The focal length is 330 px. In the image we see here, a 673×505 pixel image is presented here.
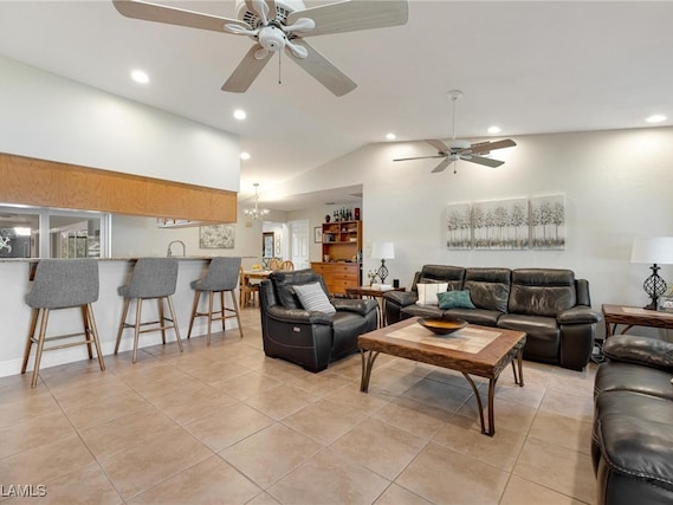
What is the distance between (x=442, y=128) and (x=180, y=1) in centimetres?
330

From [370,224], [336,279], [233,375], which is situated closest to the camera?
[233,375]

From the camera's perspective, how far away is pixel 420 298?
442cm

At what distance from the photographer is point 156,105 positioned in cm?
408

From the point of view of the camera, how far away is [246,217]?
8755 millimetres

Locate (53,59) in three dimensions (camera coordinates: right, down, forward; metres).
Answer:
(-2.63, -1.79, 3.14)

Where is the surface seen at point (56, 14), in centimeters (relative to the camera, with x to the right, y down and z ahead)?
(-214, -181, 257)

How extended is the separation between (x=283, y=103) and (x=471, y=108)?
222cm

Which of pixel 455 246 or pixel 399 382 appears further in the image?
pixel 455 246

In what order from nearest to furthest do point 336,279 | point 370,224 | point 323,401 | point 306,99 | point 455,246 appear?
point 323,401 < point 306,99 < point 455,246 < point 370,224 < point 336,279

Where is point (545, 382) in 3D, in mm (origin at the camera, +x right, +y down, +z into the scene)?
(1873, 1163, 2914)

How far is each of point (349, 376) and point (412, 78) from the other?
2.86m

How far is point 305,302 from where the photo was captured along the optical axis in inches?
139

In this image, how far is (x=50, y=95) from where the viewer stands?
11.0 ft

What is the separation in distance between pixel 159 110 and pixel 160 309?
2.46 metres

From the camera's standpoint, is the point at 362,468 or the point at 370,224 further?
the point at 370,224

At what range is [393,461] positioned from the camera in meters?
1.82

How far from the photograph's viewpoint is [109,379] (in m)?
2.99

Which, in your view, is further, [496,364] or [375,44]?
[375,44]

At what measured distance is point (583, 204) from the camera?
4.11 meters

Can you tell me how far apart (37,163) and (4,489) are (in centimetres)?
298

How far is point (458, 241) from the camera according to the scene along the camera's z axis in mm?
4947

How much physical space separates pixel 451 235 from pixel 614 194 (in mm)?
1992
